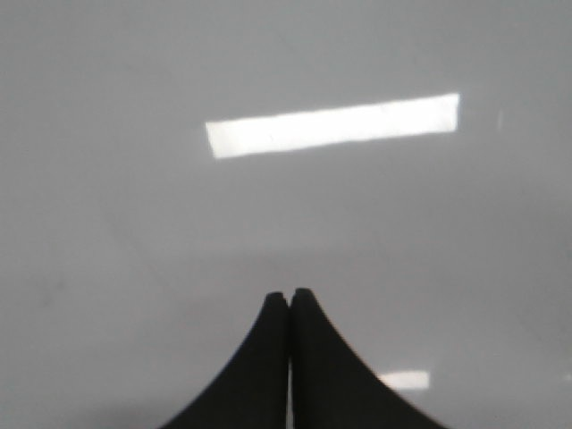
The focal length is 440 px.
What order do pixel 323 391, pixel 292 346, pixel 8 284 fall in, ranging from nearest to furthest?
pixel 323 391 → pixel 292 346 → pixel 8 284

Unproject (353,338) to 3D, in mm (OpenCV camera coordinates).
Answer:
(28, 58, 191)

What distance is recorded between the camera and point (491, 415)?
0.181 m

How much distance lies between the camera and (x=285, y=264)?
0.201 metres

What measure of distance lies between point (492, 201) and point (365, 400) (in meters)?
0.164

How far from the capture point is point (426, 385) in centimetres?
18.4

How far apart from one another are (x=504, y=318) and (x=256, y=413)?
15.9cm

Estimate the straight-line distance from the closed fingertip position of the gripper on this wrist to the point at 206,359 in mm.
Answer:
92

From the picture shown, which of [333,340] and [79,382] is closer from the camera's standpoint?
[333,340]

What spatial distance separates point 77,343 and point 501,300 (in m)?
0.188

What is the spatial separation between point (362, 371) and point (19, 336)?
7.21 inches

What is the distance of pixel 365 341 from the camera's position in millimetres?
191

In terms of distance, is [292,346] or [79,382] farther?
[79,382]

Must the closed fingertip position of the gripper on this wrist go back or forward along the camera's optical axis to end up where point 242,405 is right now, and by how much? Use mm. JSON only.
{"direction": "back", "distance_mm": 50}

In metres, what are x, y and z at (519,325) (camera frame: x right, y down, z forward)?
(0.098, 0.051, 0.189)

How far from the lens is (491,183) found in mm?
208

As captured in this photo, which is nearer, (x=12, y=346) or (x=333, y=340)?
(x=333, y=340)

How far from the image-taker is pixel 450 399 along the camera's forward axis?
0.183 m

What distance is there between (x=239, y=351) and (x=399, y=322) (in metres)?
0.123

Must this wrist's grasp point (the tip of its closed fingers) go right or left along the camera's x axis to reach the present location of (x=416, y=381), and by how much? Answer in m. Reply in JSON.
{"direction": "right", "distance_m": 0.052}

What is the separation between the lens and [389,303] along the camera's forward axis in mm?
194

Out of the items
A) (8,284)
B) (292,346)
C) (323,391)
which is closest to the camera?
(323,391)

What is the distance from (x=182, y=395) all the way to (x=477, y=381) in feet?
0.410

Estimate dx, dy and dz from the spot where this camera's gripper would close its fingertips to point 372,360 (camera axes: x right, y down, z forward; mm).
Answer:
(35, 35, 71)

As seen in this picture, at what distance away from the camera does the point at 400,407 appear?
0.066 metres

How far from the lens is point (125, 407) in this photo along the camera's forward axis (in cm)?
19.0

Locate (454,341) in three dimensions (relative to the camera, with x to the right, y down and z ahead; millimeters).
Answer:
(70, 58, 188)
